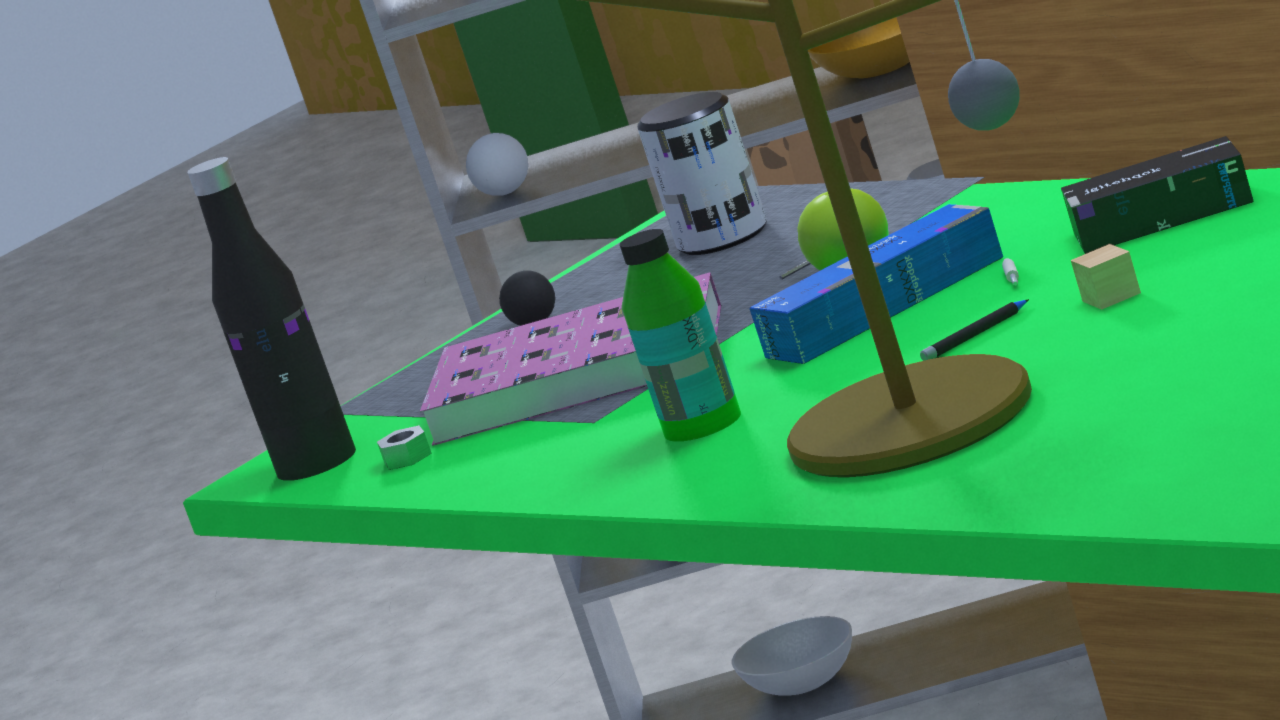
The distance between the lens and the can at column 702, row 173 is 2.7 m.
The distance of the spot at column 1248, row 195 from the can at column 702, row 173 is about 0.5 m.
Looking through the camera, the ball at column 527, row 297 is about 2.6 m away.
The distance of the ball at column 527, row 297 from the box at column 901, row 273 is about 0.4 m.
The book at column 538, row 369 has a depth from the camera of 2.4 m.
The estimated depth of the box at column 901, row 273 from the camera is 2.4 m.
